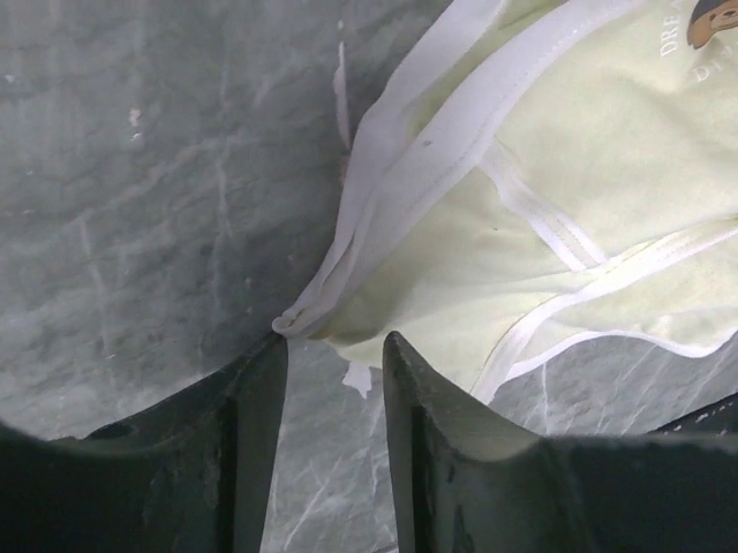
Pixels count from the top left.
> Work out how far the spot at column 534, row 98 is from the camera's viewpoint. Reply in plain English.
It's roughly 12.7 cm from the lens.
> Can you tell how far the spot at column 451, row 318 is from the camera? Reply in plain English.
I'd say 16.2 cm.
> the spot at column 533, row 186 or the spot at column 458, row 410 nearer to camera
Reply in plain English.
The spot at column 458, row 410, it seems.
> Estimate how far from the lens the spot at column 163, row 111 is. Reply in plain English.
Around 10.8 cm.
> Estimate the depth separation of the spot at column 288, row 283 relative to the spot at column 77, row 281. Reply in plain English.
Close to 2.4 cm.
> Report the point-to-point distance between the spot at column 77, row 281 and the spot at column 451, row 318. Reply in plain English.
Estimated: 10.8 cm.
